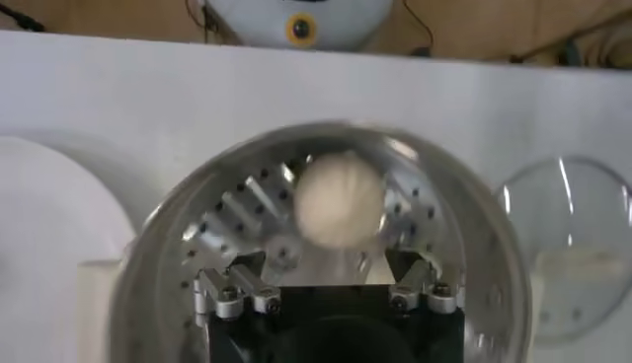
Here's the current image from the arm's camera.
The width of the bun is 7.1 centimetres.
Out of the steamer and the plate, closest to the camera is the steamer.
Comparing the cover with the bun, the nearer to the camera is the bun.
